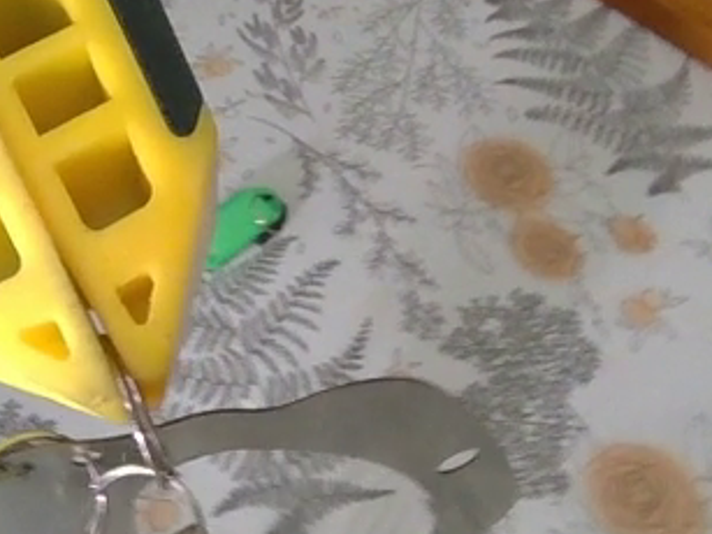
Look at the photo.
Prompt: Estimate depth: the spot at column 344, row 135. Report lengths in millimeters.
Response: Around 406 mm.

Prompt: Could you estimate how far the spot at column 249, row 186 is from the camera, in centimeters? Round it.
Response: 38 cm.

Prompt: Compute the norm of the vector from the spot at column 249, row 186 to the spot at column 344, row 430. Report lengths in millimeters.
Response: 115 mm or so.

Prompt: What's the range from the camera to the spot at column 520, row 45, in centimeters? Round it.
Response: That's 46 cm.

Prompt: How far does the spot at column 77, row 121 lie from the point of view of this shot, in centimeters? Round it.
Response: Maybe 11 cm.

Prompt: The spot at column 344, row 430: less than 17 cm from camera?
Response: no

